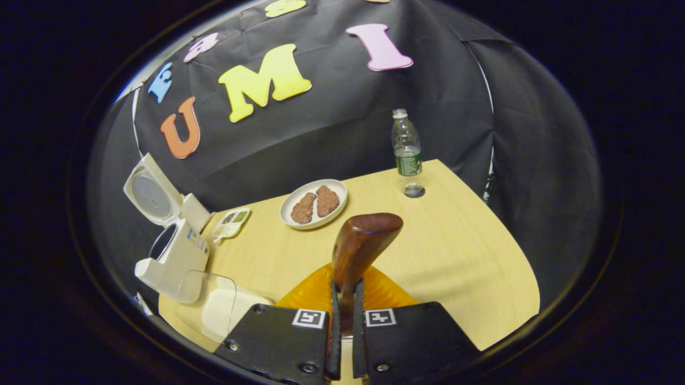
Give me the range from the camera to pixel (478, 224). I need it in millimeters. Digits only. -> 261
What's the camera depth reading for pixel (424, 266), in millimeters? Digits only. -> 240
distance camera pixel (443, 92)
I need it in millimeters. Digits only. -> 471
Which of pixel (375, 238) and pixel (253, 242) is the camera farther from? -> pixel (253, 242)
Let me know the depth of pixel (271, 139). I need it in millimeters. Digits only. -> 597
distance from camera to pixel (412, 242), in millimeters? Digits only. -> 291
